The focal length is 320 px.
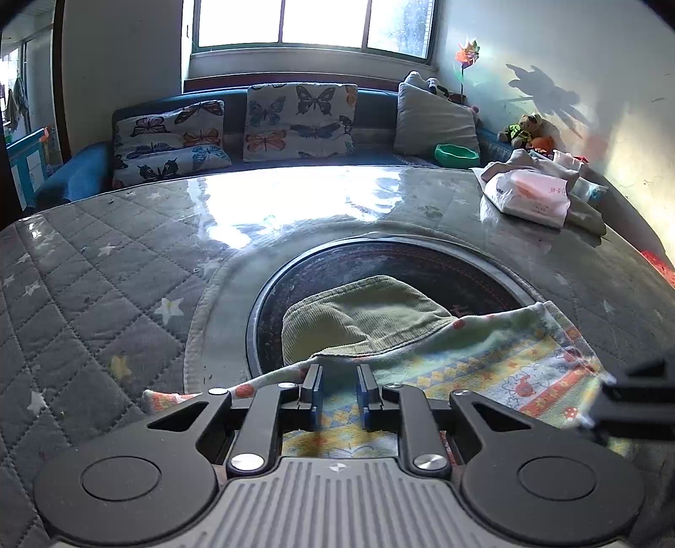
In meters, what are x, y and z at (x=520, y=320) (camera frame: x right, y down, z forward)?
(0.146, 0.019, 0.224)

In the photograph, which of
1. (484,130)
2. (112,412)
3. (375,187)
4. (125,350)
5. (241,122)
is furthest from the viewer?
(484,130)

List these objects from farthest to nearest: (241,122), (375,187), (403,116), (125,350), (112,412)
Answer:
1. (403,116)
2. (241,122)
3. (375,187)
4. (125,350)
5. (112,412)

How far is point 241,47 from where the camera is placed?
1.781 m

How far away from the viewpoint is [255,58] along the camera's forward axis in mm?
1780

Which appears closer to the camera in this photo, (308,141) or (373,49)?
(308,141)

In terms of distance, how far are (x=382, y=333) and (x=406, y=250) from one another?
137 millimetres

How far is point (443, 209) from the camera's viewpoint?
0.394m

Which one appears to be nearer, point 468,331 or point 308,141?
point 468,331

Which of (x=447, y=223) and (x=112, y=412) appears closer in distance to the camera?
(x=112, y=412)

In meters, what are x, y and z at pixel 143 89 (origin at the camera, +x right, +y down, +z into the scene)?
(-1.113, -1.180, 1.231)

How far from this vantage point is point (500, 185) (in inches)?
16.24

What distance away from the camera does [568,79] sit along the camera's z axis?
1.163 meters

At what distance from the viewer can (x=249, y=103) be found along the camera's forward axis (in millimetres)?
1399

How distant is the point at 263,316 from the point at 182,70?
1.871 meters

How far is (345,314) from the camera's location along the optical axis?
0.701 ft

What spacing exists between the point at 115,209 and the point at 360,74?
2.488 meters

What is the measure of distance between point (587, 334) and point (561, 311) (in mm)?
37

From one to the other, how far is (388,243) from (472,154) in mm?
1659

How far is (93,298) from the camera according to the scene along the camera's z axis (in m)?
0.214

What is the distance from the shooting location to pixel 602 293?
292mm

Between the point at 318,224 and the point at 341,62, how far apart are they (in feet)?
8.026

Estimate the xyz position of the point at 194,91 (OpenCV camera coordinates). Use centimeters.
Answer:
(-88.3, -125.4, 146.6)
